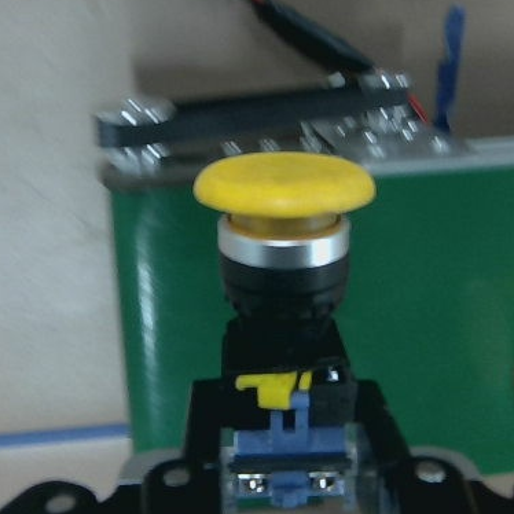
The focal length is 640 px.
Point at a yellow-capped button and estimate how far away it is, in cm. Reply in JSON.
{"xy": [283, 188], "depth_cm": 14.2}
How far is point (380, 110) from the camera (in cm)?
24.3
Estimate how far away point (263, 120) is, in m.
0.231
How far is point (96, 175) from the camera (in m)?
0.286
